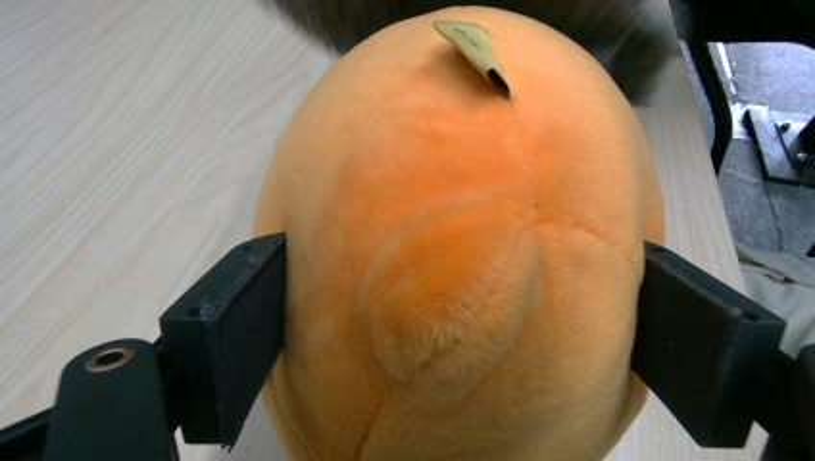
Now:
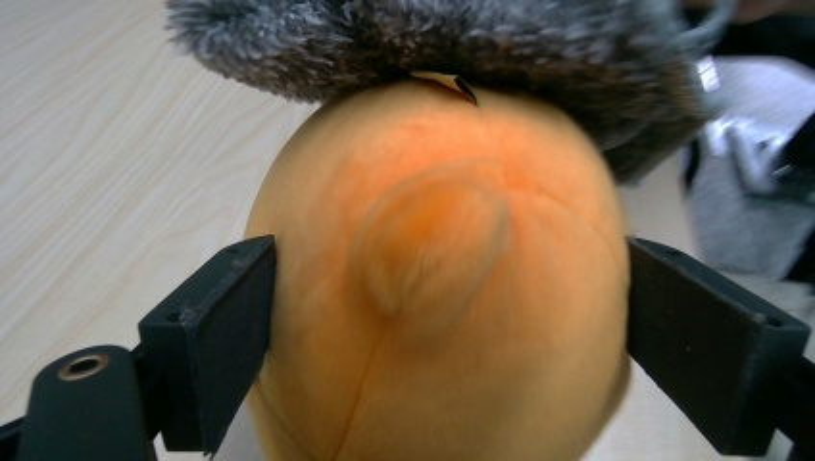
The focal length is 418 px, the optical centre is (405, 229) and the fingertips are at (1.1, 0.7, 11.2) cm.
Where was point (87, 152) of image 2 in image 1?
[104, 123]
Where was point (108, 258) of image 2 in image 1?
[128, 222]
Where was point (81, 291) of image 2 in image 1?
[103, 253]
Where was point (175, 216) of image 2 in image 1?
[194, 182]
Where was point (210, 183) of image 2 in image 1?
[228, 151]
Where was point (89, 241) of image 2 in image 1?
[108, 206]
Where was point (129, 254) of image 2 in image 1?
[149, 218]
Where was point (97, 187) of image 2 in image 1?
[114, 156]
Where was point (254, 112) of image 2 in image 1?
[272, 80]
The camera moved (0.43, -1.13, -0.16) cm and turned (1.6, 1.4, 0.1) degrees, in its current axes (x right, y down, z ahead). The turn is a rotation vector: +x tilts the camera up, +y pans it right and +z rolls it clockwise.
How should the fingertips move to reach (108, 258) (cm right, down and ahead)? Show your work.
In image 1: (128, 222)
Lens distortion: small
With the camera's turn undone = (128, 222) rotated by (-1.6, -1.4, -0.1) degrees = (113, 234)
Shift in y = 234 - 258 = -24 px
Pixels from centre = 234 - 229 = 5 px
Depth = (focal length · move down - pixels from centre · move ahead) / shift = (418 · (-1.13) - 5 · (-0.16)) / (-24) = (-472.34 - (-0.8)) / (-24) = -471.54 / (-24) = 19.6 cm
Right of the camera ≈ -14.1 cm
Down from the camera ≈ 1.4 cm
From the fingertips = (right, down, depth) - fingertips = (-14.1, 1.4, 19.6) - (1.1, 0.7, 11.2) = (-15.2, 0.7, 8.4) cm
Between the fingers? no
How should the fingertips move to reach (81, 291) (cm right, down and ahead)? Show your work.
In image 1: (103, 253)
Lens distortion: small
With the camera's turn undone = (103, 253) rotated by (-1.6, -1.4, -0.1) degrees = (87, 266)
Shift in y = 266 - 291 = -25 px
Pixels from centre = 266 - 229 = 37 px
Depth = (focal length · move down - pixels from centre · move ahead) / shift = (418 · (-1.13) - 37 · (-0.16)) / (-25) = (-472.34 - (-5.92)) / (-25) = -466.42 / (-25) = 18.7 cm
Right of the camera ≈ -14.7 cm
Down from the camera ≈ 2.8 cm
From the fingertips = (right, down, depth) - fingertips = (-14.7, 2.8, 18.7) - (1.1, 0.7, 11.2) = (-15.8, 2.1, 7.5) cm
Between the fingers? no
